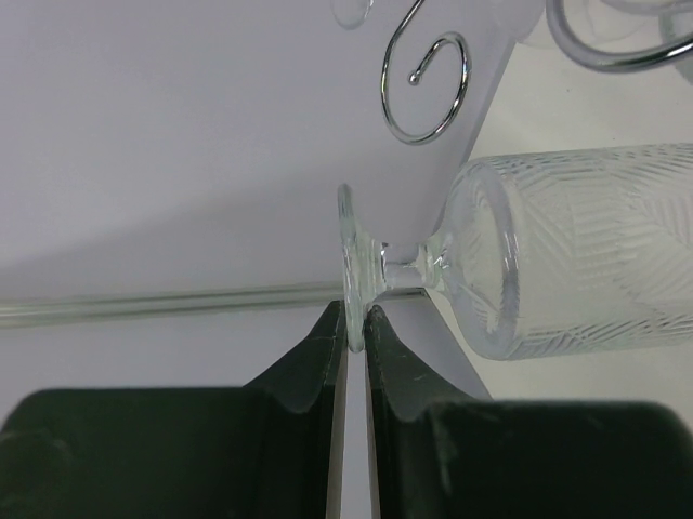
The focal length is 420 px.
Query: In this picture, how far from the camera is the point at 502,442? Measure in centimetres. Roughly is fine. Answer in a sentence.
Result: The camera is 3 cm from the point at 502,442.
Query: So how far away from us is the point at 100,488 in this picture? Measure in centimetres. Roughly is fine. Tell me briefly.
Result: Around 3 cm.
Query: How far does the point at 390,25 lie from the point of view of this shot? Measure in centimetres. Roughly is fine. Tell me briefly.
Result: Around 53 cm.
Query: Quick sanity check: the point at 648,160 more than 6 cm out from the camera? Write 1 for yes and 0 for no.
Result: 1
